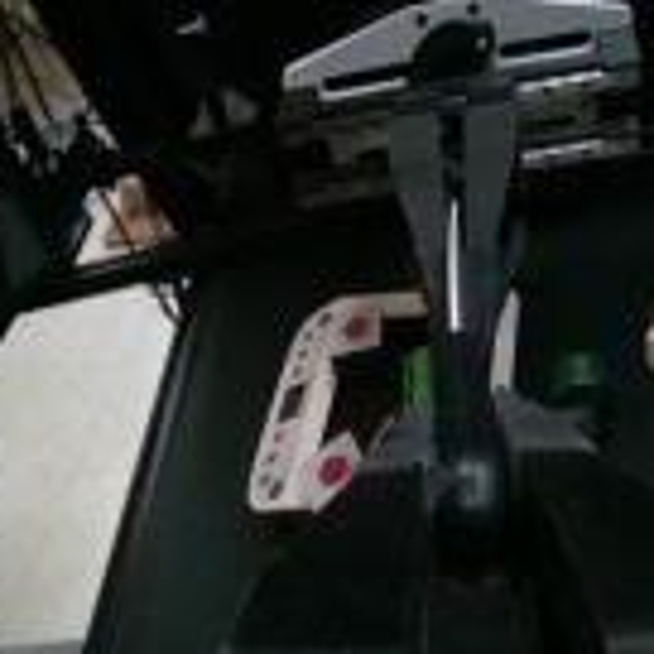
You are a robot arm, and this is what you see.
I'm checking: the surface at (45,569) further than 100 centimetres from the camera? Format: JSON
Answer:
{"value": true}
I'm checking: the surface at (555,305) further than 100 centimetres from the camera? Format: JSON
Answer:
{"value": false}
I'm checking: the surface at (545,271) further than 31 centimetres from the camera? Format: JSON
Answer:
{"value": true}
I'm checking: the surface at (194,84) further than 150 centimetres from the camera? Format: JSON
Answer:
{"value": false}
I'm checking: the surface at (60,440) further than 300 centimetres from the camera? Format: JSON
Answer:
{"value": false}
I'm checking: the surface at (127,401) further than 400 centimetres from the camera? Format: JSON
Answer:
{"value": false}
